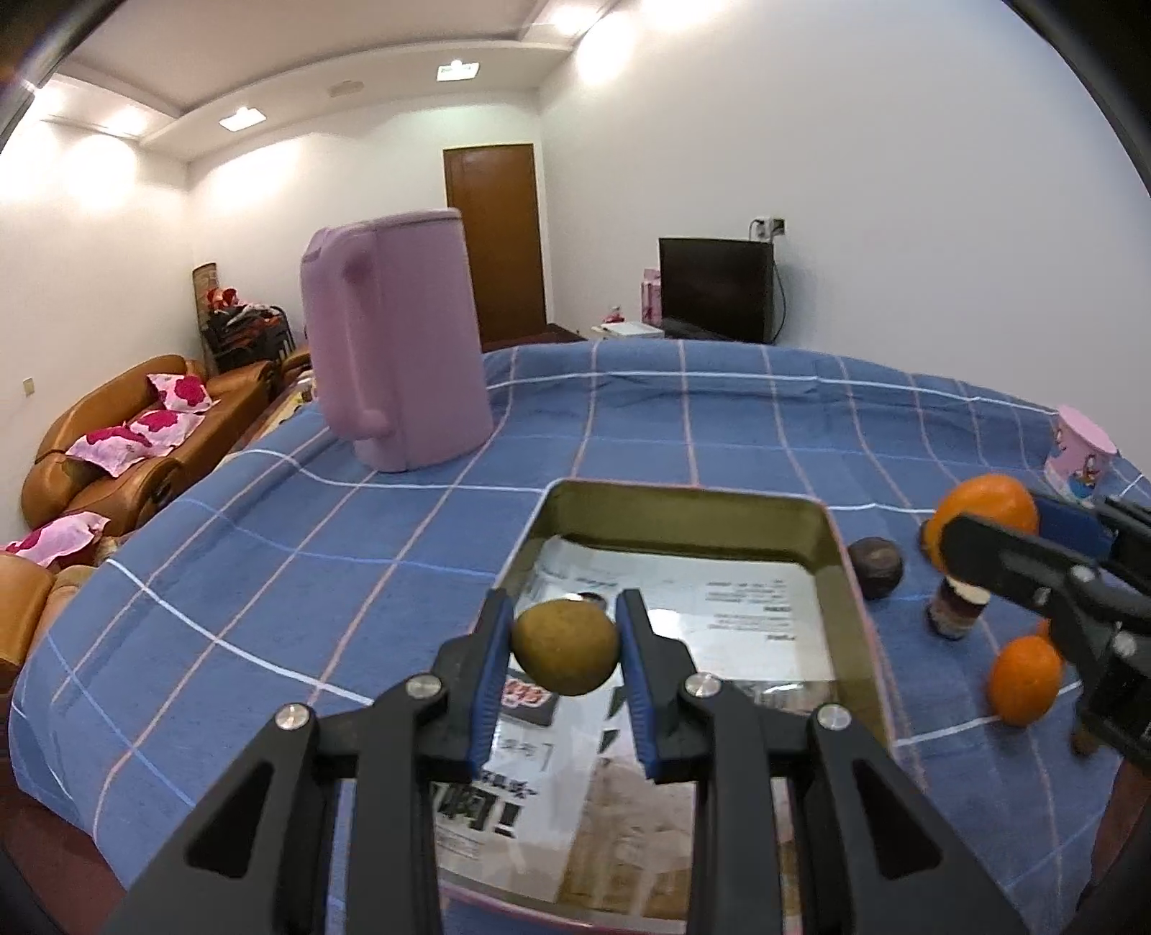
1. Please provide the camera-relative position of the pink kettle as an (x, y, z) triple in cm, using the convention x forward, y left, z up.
[31.0, 12.9, 11.9]
